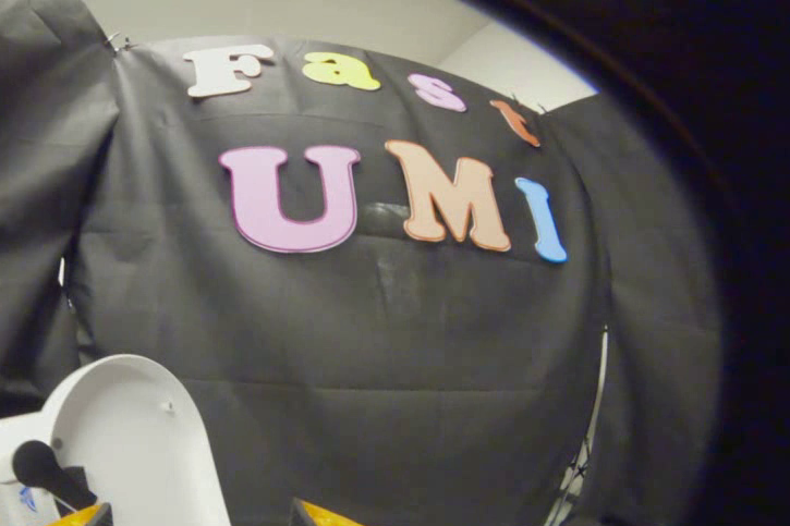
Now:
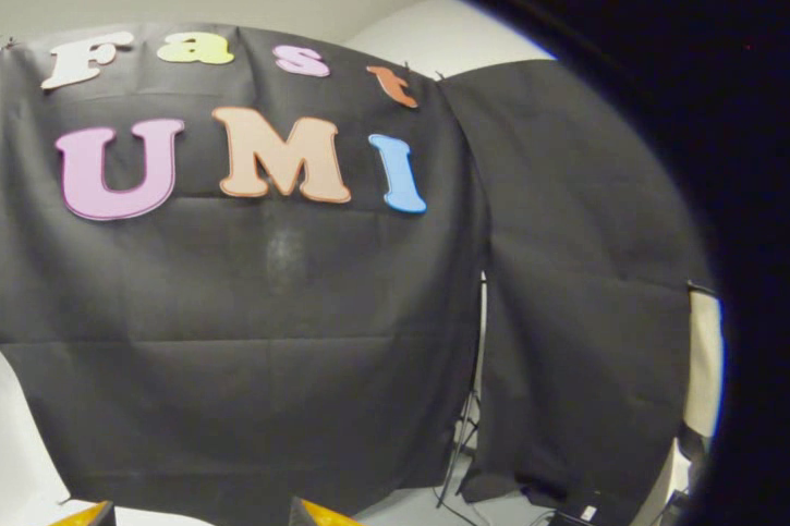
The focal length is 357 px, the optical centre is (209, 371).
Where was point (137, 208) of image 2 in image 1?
[319, 242]
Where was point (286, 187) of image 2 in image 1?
[459, 233]
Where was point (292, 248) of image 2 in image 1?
[463, 297]
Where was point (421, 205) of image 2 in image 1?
[563, 254]
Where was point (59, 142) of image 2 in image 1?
[224, 158]
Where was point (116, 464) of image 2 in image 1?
[266, 510]
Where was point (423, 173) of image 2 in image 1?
[560, 220]
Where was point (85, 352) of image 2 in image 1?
[258, 393]
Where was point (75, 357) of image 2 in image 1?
[246, 398]
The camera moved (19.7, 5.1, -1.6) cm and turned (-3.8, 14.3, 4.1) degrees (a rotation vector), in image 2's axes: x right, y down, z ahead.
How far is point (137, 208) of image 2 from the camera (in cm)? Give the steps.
Match in image 1: (319, 242)
Lens distortion: too large to triangulate
Depth ≈ 71.5 cm
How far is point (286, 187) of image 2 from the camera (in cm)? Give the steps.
Match in image 1: (459, 233)
Lens distortion: too large to triangulate
Depth ≈ 72.3 cm
